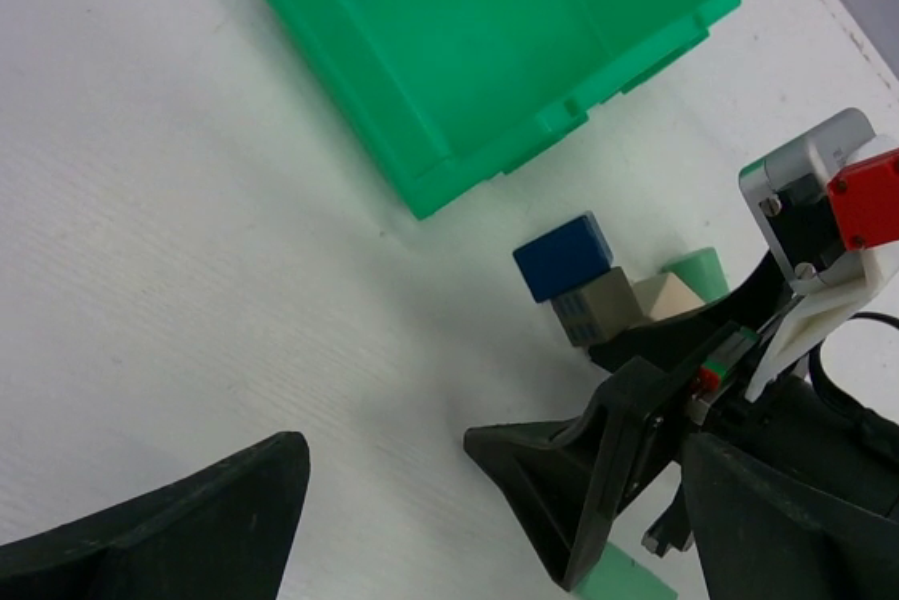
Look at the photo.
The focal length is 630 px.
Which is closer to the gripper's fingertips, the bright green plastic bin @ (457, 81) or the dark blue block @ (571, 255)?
the dark blue block
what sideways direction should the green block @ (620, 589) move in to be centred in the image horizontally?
left
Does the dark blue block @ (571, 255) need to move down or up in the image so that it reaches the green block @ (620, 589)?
down
